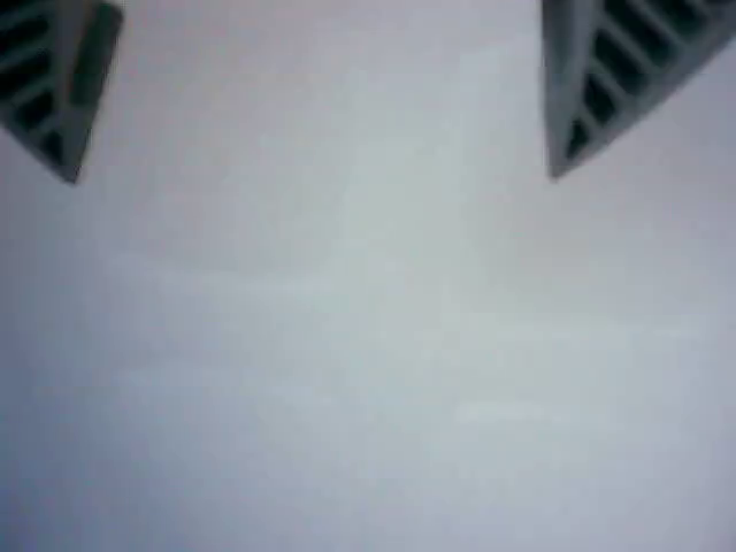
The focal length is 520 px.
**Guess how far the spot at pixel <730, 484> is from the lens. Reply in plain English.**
In camera coordinates, the spot at pixel <730, 484> has a depth of 186 millimeters.

